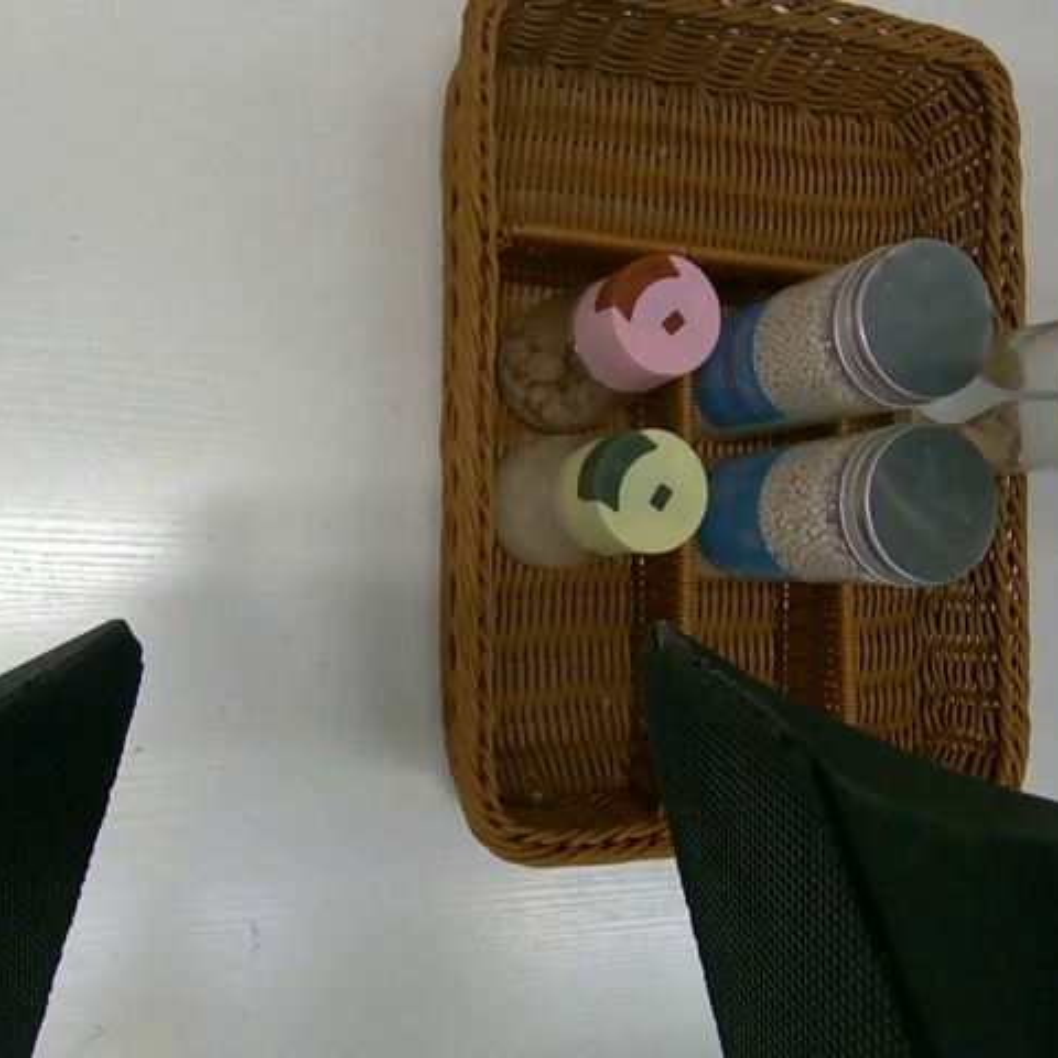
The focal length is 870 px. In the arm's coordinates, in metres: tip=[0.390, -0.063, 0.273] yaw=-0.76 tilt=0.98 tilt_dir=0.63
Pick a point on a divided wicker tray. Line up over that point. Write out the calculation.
Divided wicker tray: pixel (768, 142)
Where the gripper would land: (264, 614)
Offset right in the image ≈ 0.260 m
Offset up in the image ≈ 0.252 m
Image right, in the arm's axes = (cos(yaw), sin(yaw)) = (cos(-0.76), sin(-0.76)) = (0.725, -0.689)
Image up, in the arm's axes = (-sin(yaw), cos(yaw)) = (0.689, 0.725)
Move = offset right × image right + offset up × image up = 0.260 × (0.725, -0.689) + 0.252 × (0.689, 0.725) = (0.362, 0.004) m
New position = tip + move = (0.390, -0.063) + (0.362, 0.004) = (0.752, -0.059) m
Length of the move = √(0.362² + 0.004²) = 0.362 m
Already lined up (within 0.02 m)? 0.362 ≥ 0.02, so no
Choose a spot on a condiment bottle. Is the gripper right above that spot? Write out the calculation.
Condiment bottle: pixel (602, 342)
Where the gripper would land: (264, 614)
Offset right in the image ≈ 0.117 m
Offset up in the image ≈ 0.105 m
Image right, in the arm's axes = (cos(yaw), sin(yaw)) = (cos(-0.76), sin(-0.76)) = (0.725, -0.689)
Image up, in the arm's axes = (-sin(yaw), cos(yaw)) = (0.689, 0.725)
Move = offset right × image right + offset up × image up = 0.117 × (0.725, -0.689) + 0.105 × (0.689, 0.725) = (0.157, -0.004) m
New position = tip + move = (0.390, -0.063) + (0.157, -0.004) = (0.547, -0.067) m
Length of the move = √(0.157² + (-0.004)²) = 0.157 m
Lined up (within 0.02 m)? 0.157 ≥ 0.02, so no
